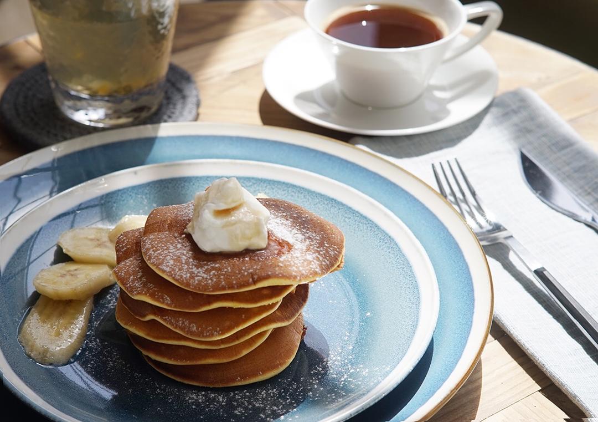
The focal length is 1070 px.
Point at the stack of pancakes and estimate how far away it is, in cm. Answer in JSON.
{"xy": [221, 295], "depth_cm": 47.9}
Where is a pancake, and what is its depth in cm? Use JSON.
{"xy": [245, 268], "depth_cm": 48.2}
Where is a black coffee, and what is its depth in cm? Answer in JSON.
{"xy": [385, 28], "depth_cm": 70.3}
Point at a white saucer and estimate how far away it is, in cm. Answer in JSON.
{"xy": [338, 113], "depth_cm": 68.9}
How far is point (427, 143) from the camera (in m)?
0.672
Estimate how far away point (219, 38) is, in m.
0.770
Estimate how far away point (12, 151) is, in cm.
64.5
